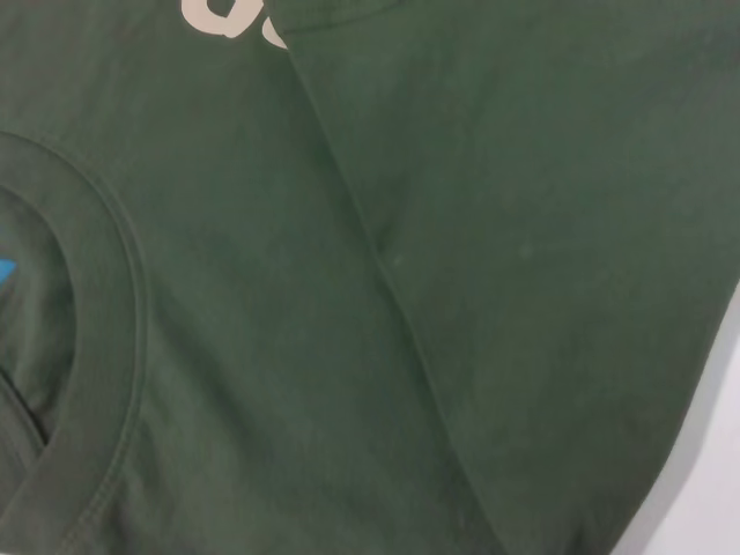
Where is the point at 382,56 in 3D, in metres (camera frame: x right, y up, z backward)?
(0.002, 0.080, -0.252)

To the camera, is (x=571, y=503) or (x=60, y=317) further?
(x=60, y=317)

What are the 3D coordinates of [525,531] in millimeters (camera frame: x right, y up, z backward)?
(43, -73, -204)

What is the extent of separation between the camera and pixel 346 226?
0.237 meters

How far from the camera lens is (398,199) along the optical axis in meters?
0.237

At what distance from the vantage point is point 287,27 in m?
0.260

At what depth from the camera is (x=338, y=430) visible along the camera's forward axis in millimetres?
219

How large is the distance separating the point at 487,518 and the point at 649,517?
0.047 m

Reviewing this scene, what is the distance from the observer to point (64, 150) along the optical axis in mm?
259

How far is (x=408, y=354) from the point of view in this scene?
0.731 ft

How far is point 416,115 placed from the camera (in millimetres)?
245

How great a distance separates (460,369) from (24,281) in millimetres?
155

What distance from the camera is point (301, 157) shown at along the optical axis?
0.247m

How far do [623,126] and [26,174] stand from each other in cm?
21.2

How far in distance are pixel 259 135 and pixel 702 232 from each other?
0.497ft

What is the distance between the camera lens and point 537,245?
0.227 metres

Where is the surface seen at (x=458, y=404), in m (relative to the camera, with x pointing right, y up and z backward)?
(0.025, -0.038, -0.216)

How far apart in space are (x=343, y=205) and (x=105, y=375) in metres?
0.097

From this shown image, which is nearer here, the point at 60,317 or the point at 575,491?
the point at 575,491

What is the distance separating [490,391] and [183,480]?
0.328 ft
